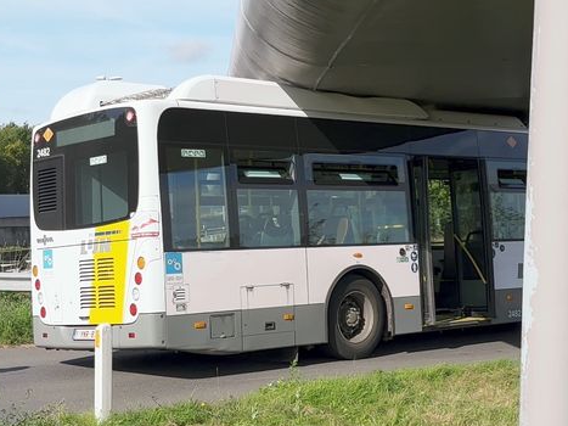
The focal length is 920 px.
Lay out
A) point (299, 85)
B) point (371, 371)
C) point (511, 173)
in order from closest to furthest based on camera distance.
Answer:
point (371, 371) → point (299, 85) → point (511, 173)

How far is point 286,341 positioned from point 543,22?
22.6 feet

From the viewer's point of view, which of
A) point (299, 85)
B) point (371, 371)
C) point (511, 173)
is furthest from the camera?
point (511, 173)

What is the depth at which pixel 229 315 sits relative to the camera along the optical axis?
34.2ft

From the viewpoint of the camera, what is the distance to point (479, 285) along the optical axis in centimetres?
1355

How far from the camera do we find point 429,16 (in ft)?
28.9

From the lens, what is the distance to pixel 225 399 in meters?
8.14

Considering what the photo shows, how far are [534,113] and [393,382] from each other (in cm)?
427

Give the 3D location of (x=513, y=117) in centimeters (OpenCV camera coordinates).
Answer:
(360, -150, 1431)

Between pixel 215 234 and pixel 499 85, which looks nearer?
pixel 215 234

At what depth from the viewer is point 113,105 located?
10721 millimetres

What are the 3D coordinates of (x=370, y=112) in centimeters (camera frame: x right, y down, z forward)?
(116, -135, 1231)

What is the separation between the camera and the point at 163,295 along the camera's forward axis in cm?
996

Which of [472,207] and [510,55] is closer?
[510,55]

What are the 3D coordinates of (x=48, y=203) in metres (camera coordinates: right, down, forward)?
(-2.92, -0.11, 11.47)

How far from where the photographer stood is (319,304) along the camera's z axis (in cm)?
1132

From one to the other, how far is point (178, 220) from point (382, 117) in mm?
3603

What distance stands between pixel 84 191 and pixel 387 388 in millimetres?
4705

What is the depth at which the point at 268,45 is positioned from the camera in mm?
10367

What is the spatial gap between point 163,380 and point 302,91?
3.97 meters

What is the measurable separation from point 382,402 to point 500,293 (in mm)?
6109

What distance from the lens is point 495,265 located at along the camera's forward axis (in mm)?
13356

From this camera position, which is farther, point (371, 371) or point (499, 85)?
point (499, 85)
